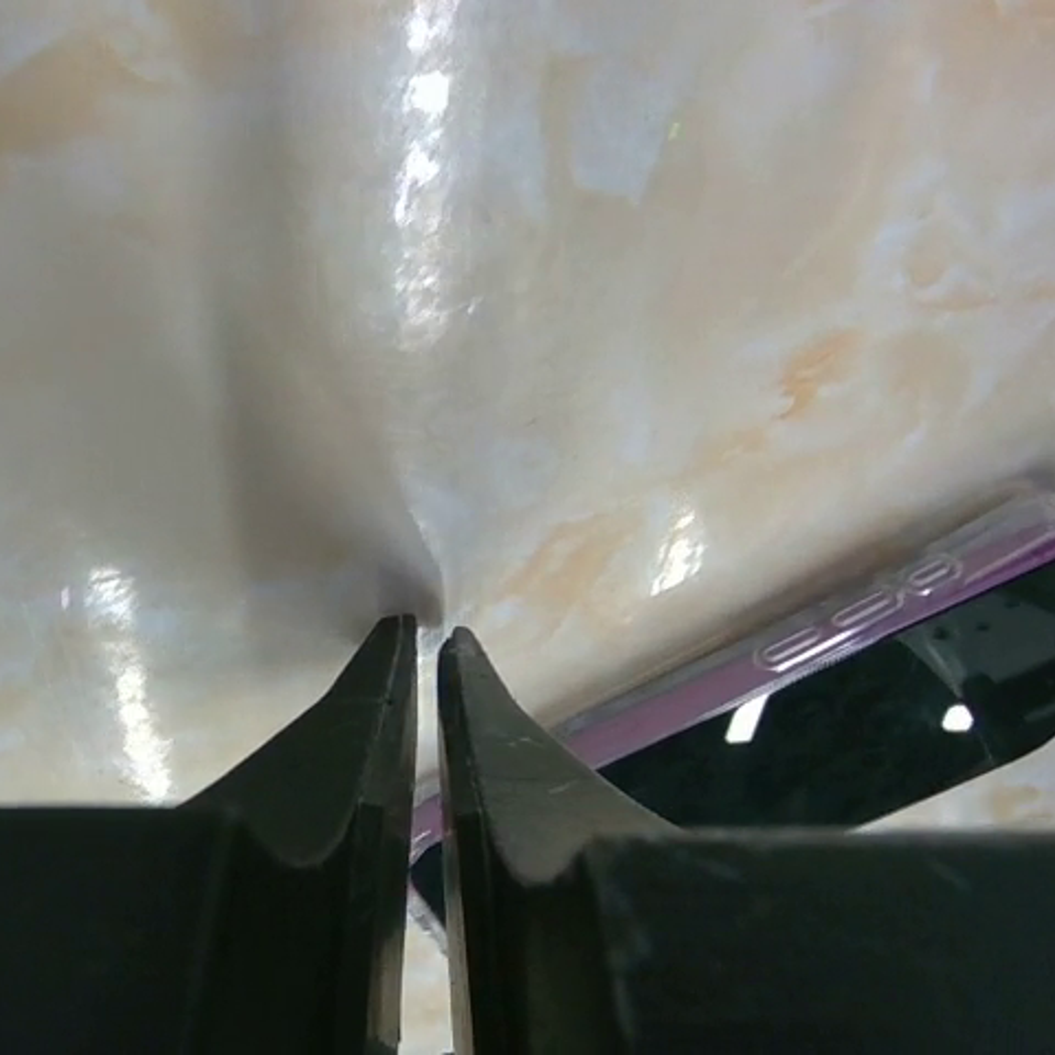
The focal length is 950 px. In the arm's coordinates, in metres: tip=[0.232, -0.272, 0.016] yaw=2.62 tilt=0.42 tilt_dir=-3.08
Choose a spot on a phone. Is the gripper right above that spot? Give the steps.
Phone: at (900, 691)
Where the gripper would land: (411, 634)
Offset right in the picture ≈ 0.095 m
Offset up in the picture ≈ -0.031 m
Picture right, in the arm's axes = (cos(yaw), sin(yaw)) = (cos(2.62), sin(2.62)) = (-0.867, 0.498)
Picture up, in the arm's axes = (-sin(yaw), cos(yaw)) = (-0.498, -0.867)
Move = offset right × picture right + offset up × picture up = 0.095 × (-0.867, 0.498) + (-0.031) × (-0.498, -0.867) = (-0.067, 0.074) m
Goal = tip + move = (0.232, -0.272) + (-0.067, 0.074) = (0.165, -0.198) m
Distance to move = √((-0.067)² + 0.074²) = 0.100 m
Lined up (within 0.02 m)? 0.100 ≥ 0.02, so no
